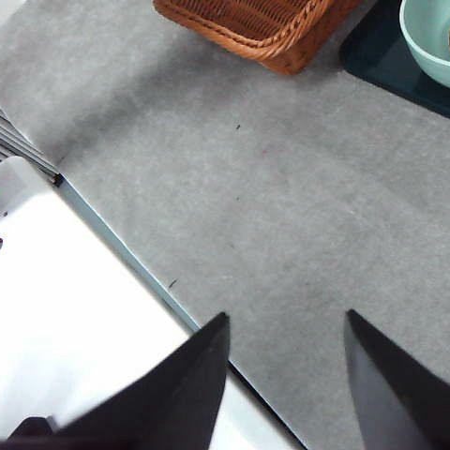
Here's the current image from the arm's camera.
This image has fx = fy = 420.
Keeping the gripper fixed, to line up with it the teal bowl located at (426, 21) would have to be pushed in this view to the left.
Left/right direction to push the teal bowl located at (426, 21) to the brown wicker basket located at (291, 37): left.
